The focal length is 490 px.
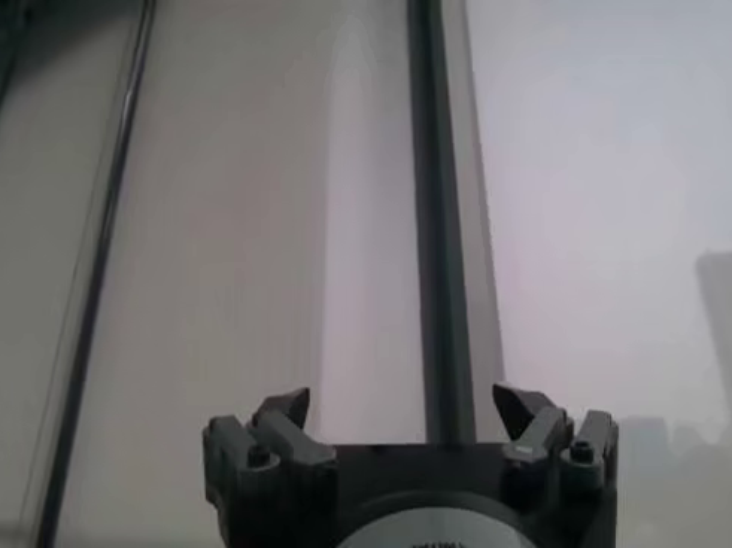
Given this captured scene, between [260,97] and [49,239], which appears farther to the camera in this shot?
[49,239]

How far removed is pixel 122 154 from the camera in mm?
1474

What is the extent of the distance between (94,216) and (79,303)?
0.26 metres

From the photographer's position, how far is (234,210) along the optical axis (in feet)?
4.10

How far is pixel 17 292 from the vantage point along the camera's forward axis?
5.177 ft

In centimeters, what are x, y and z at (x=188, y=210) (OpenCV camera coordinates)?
(-47.6, -16.9, 133.3)

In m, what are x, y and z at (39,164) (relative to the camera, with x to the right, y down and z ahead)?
(-1.108, -0.371, 1.693)

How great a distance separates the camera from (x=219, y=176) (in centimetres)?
130.2

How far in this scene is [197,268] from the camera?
128.9cm

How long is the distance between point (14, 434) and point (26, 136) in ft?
3.40

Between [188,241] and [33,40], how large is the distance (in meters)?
1.11

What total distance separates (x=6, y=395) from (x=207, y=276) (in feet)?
2.55

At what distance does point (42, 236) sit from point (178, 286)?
62.3 cm

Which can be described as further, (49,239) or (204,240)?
(49,239)

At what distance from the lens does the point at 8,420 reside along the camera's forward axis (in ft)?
4.69

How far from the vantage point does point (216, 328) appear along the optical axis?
1.23 meters

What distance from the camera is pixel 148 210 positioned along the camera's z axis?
1401 millimetres

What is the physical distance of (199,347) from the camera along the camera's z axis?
123.8 cm

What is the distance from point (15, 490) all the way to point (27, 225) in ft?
2.68

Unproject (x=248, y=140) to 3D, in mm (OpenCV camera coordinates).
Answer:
(-300, -340, 1268)

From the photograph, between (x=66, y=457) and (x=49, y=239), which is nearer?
(x=66, y=457)
